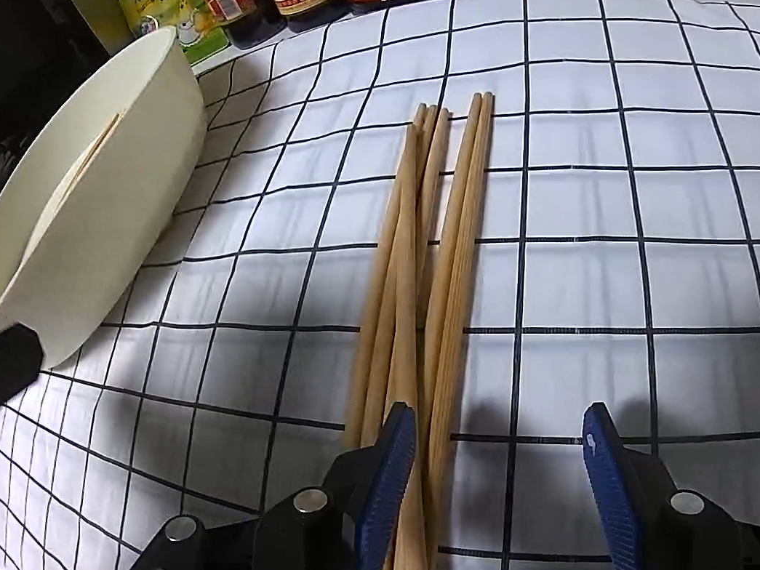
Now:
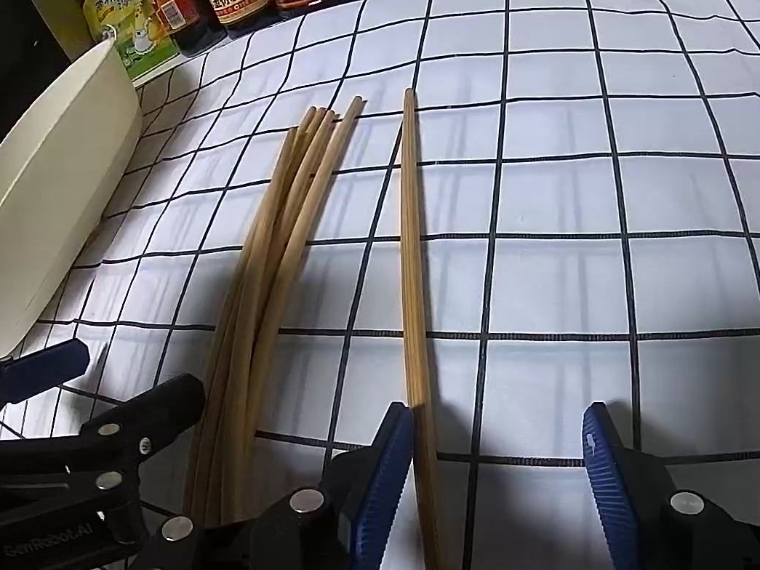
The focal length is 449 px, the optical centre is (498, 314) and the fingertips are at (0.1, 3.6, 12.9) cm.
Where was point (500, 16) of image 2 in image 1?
[595, 24]
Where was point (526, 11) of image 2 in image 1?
[619, 21]
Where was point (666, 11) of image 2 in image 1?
[745, 28]
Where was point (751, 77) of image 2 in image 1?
out of view
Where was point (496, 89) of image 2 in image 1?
[601, 97]
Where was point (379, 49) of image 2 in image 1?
[479, 49]
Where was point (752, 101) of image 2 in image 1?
out of view
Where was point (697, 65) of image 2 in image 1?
out of view
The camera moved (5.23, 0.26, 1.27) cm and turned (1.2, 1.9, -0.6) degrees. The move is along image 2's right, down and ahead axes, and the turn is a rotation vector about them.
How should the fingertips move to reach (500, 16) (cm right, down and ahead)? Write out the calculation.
Same point in image 1: (595, 24)
Lens distortion: too large to triangulate
Depth ≈ 21.3 cm
Right of the camera ≈ 0.1 cm
Down from the camera ≈ -16.9 cm
From the fingertips = (right, down, depth) − fingertips = (0.1, -16.9, 21.3) − (0.1, 3.6, 12.9) = (0.0, -20.5, 8.4) cm
Between the fingers? no
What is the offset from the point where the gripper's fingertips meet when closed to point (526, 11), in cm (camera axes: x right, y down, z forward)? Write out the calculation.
Same point in image 1: (619, 21)
Lens distortion: too large to triangulate
Depth ≈ 21.2 cm
Right of the camera ≈ 1.5 cm
Down from the camera ≈ -17.2 cm
From the fingertips = (right, down, depth) − fingertips = (1.5, -17.2, 21.2) − (0.1, 3.6, 12.9) = (1.4, -20.8, 8.3) cm
Between the fingers? no
